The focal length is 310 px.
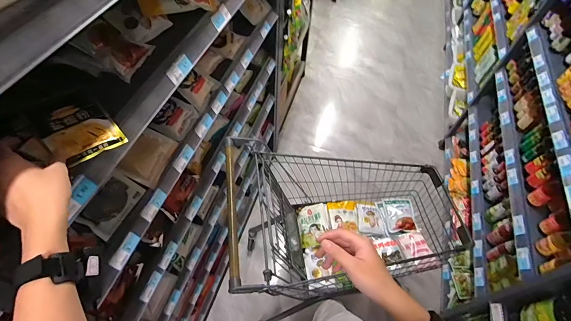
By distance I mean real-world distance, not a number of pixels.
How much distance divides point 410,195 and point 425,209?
98mm

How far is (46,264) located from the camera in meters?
0.359

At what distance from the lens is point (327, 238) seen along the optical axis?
0.532m

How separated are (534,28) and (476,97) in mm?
515

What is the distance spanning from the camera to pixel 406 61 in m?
2.672

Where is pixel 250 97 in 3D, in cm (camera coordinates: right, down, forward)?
(-14.2, -25.4, 126.7)

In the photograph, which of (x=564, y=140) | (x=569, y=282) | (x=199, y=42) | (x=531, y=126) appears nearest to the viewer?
(x=199, y=42)

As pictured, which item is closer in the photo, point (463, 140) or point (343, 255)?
point (343, 255)

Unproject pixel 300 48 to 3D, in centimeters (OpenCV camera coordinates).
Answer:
(11.0, -82.9, 232.4)

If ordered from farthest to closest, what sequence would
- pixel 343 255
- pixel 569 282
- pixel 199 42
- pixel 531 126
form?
pixel 531 126, pixel 569 282, pixel 199 42, pixel 343 255

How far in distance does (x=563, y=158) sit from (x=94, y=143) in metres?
1.283

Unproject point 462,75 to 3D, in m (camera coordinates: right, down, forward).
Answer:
(1.214, -0.581, 2.150)

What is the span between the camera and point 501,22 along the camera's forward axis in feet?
5.936

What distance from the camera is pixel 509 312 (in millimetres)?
1093

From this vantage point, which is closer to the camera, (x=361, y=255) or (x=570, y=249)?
(x=361, y=255)

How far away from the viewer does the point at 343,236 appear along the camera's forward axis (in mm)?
524

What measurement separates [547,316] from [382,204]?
0.614 m

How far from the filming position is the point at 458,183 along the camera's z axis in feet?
5.880

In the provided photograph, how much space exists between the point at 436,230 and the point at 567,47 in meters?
0.891

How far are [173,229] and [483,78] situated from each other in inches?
75.62

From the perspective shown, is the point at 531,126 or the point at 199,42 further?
the point at 531,126

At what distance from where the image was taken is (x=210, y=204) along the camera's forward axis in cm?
119.0

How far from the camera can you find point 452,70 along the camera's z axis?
7.656 feet
